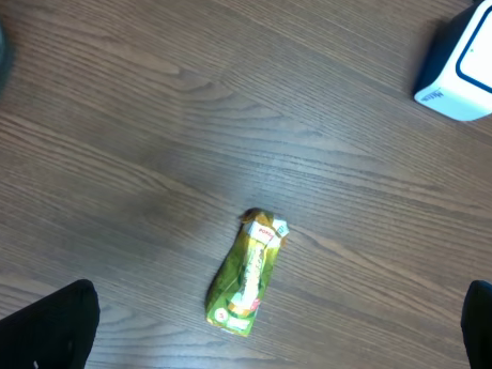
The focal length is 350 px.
Q1. Is the yellow-green packet at <243, 277> left or right of the robot hand?
1. left
2. right
A1. 1

Q2. The yellow-green packet at <243, 277> — how far ahead of the fingertips along the approach axis?
1. 15.2 inches
2. 8.7 inches
A2. 2

